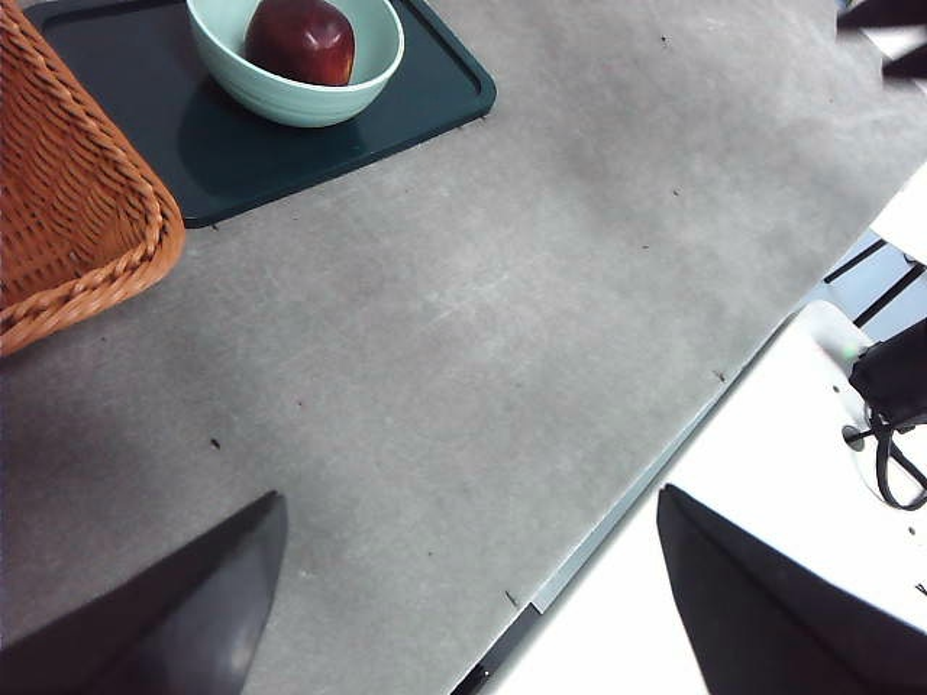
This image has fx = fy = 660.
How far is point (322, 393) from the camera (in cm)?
33.4
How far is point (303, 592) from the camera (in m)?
0.288
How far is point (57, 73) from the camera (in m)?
0.287
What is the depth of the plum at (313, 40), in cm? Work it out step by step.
True size ≈ 5.9 cm
Edge pixels: (248, 30), (355, 48)
Apparent size = √((355 - 248)² + (48 - 30)²) = 109 px
Distance from the camera = focal length · true size / apparent size = 660 · 5.9 / 109 = 35.7 cm
